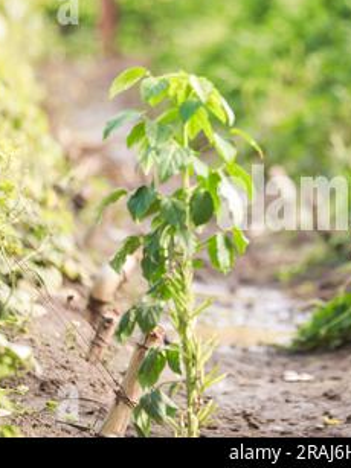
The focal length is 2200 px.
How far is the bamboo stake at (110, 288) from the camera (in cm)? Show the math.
Edges: (134, 254), (93, 323)
True size ≈ 36.2 cm
Size in pixels = sqrt((134 - 93)^2 + (323 - 254)^2) = 80 px
Distance from the camera = focal length * true size / size in pixels = 2200 * 36.2 / 80 = 995.5 cm
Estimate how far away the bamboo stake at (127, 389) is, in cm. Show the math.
Edges: (156, 327), (110, 437)
True size ≈ 41.3 cm
Size in pixels = sqrt((156 - 110)^2 + (437 - 327)^2) = 119 px
Distance from the camera = focal length * true size / size in pixels = 2200 * 41.3 / 119 = 763.5 cm
